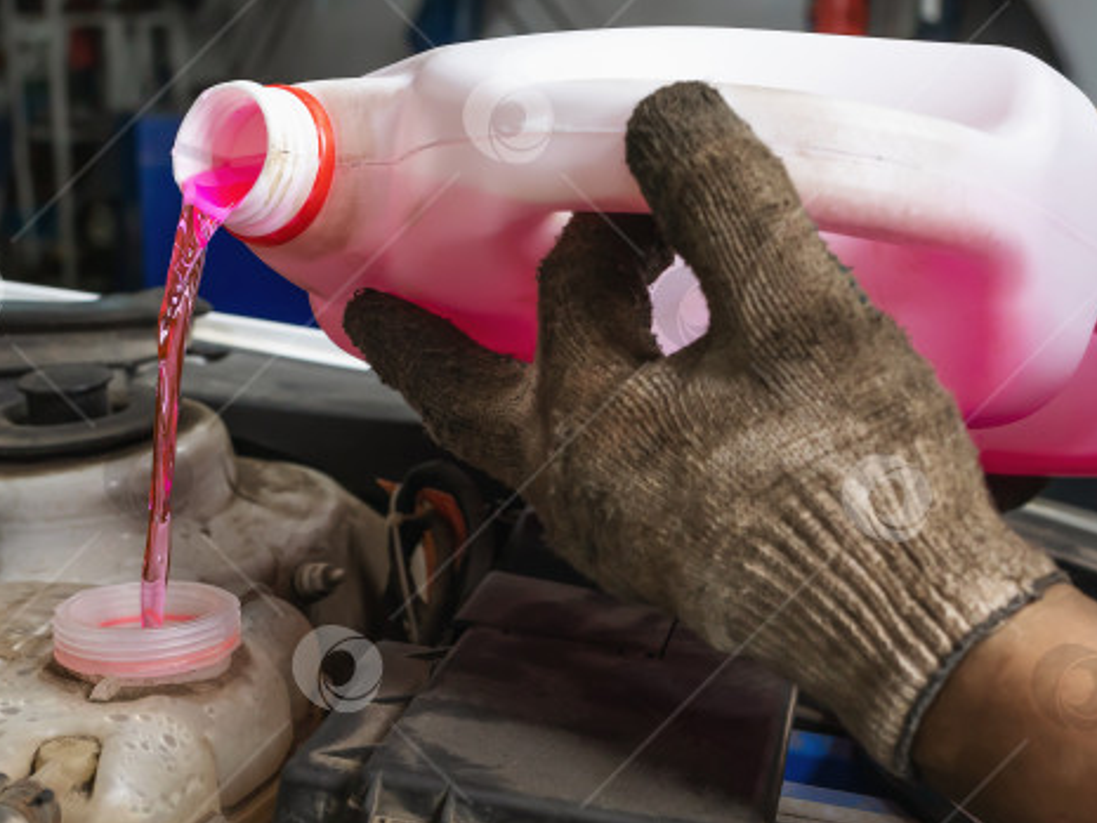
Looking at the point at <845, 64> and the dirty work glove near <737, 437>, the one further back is the point at <845, 64>.
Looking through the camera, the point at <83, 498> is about 670 millimetres away.
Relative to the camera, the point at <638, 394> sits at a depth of 482 millimetres.
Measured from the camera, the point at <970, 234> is 497 millimetres away.
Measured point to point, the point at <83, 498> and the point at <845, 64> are 314 millimetres apart.
